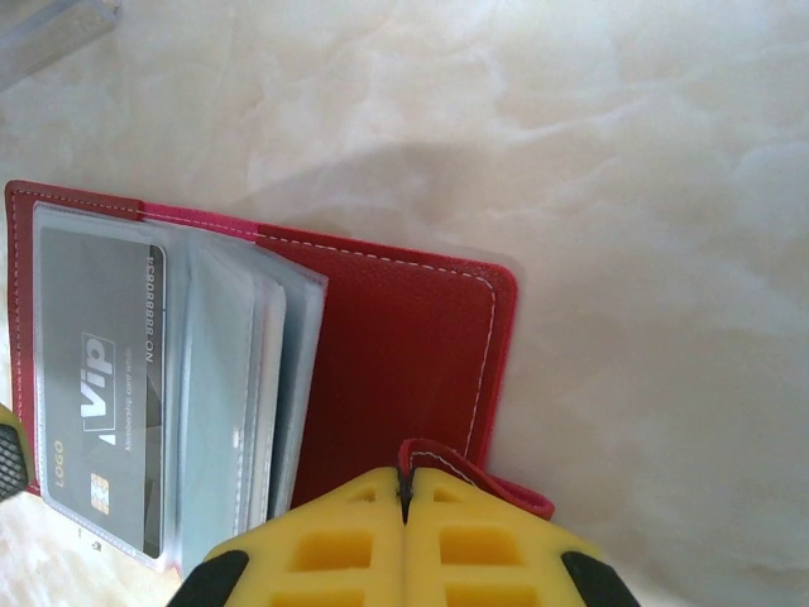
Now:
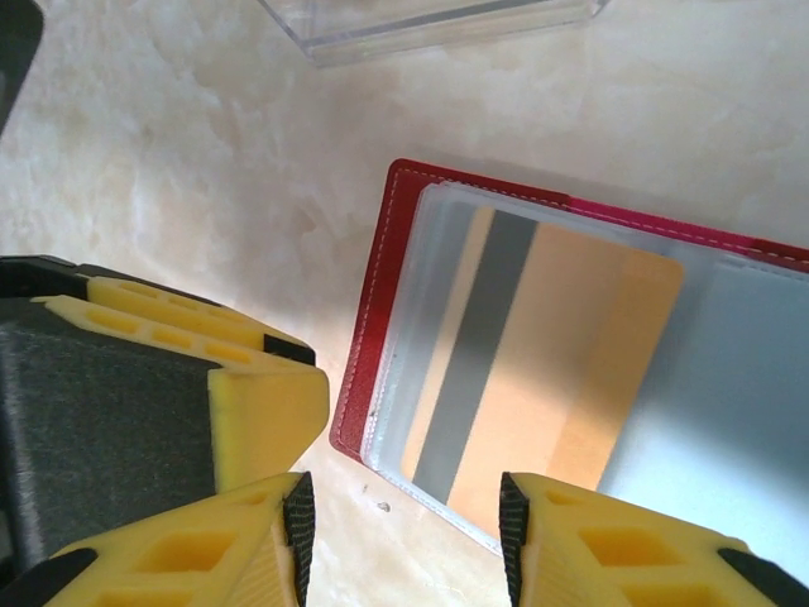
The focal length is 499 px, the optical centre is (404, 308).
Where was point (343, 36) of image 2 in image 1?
out of view
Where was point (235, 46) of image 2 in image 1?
out of view
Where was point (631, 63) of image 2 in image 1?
[151, 53]
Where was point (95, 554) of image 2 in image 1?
on the gripper
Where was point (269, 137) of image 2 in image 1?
out of view
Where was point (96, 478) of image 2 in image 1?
out of view
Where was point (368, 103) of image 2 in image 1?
out of view
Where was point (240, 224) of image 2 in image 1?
out of view
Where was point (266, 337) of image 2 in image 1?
out of view
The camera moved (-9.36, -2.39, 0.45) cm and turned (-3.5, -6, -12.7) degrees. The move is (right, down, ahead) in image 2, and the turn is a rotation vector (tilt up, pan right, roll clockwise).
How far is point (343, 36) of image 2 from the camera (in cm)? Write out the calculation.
In image 1: out of view, so can't triangulate
Depth: about 17.7 cm
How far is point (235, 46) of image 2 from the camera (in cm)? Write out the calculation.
In image 1: out of view, so can't triangulate
Depth: about 21.0 cm
